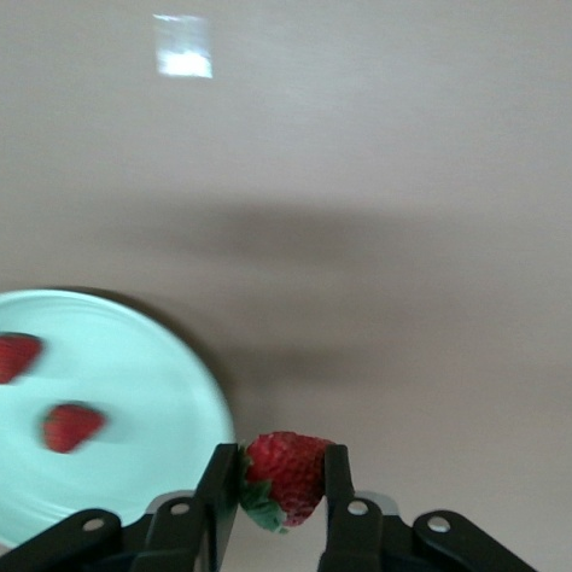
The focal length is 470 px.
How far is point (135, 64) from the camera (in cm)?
25.3
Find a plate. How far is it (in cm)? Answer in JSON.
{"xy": [108, 359], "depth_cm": 30.2}
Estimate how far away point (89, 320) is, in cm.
29.3
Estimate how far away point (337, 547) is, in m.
0.10
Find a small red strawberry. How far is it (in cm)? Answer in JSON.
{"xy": [70, 425], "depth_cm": 29.4}
